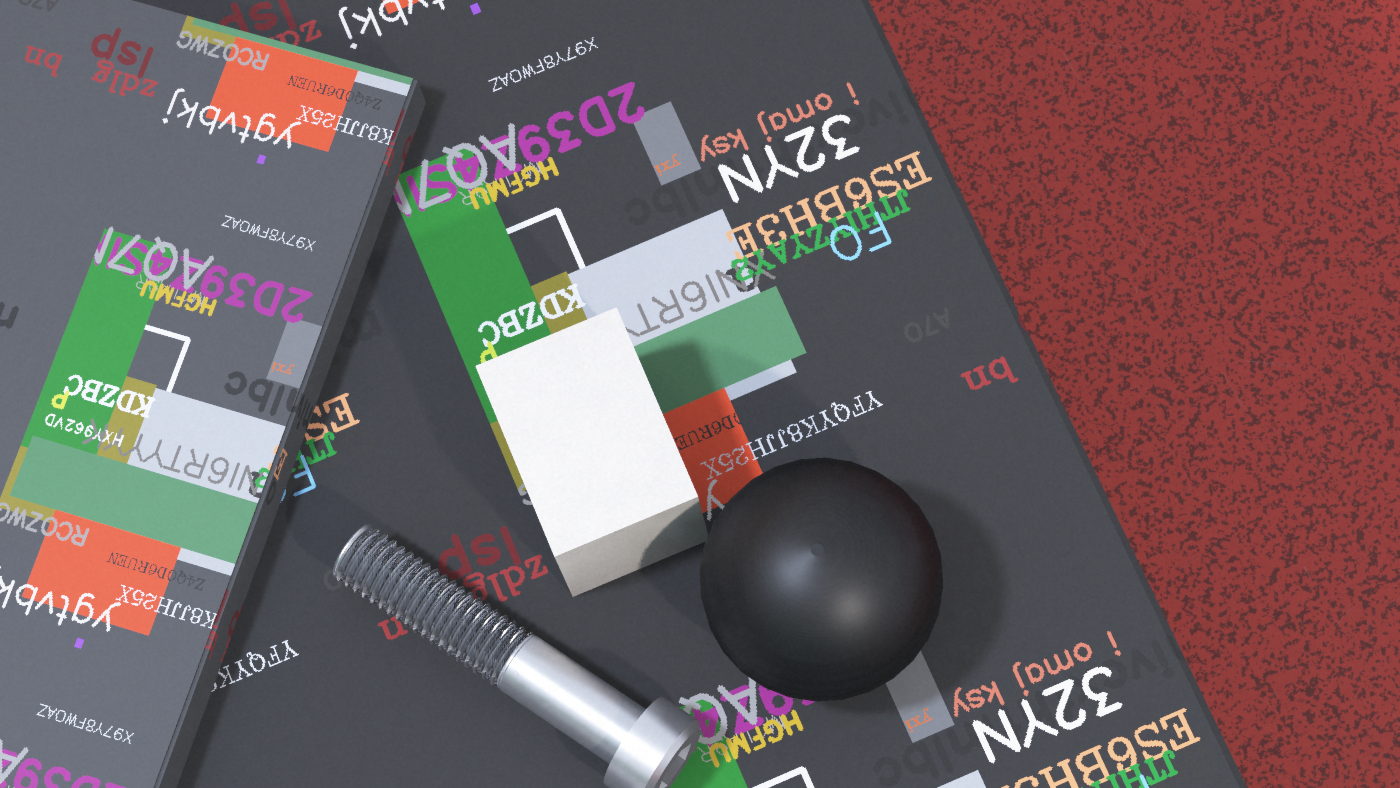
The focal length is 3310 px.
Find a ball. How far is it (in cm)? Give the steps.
Pixel: (821, 579)
Edge pixels: (700, 580), (942, 580)
Apparent size = 942 − 700 = 242 px
Physical size ≈ 5.6 cm
Distance = focal length × physical size ÷ apparent size = 3310 × 5.6 ÷ 242 = 76.6 cm
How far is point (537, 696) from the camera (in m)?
0.78
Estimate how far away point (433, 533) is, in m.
0.81
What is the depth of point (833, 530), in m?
0.75
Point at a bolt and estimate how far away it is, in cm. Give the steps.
Pixel: (522, 664)
Edge pixels: (343, 547), (680, 771)
Apparent size = √((680 − 343)² + (771 − 547)²) = 405 px
Physical size ≈ 9.7 cm
Distance = focal length × physical size ÷ apparent size = 3310 × 9.7 ÷ 405 = 79.3 cm
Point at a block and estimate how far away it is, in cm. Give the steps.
Pixel: (594, 452)
Edge pixels: (546, 336), (642, 566)
Apparent size = √((642 − 546)² + (566 − 336)²) = 249 px
Physical size ≈ 6.1 cm
Distance = focal length × physical size ÷ apparent size = 3310 × 6.1 ÷ 249 = 81.1 cm
